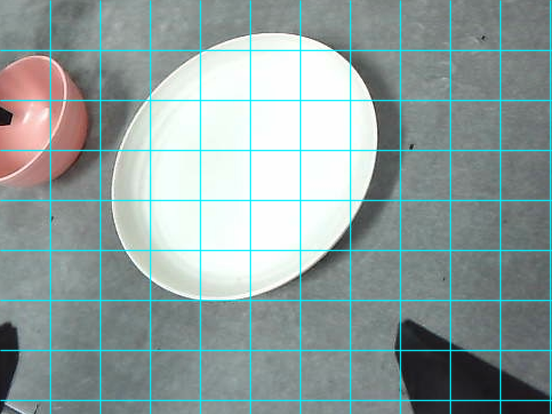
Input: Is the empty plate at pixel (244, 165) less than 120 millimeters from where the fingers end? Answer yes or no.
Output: no
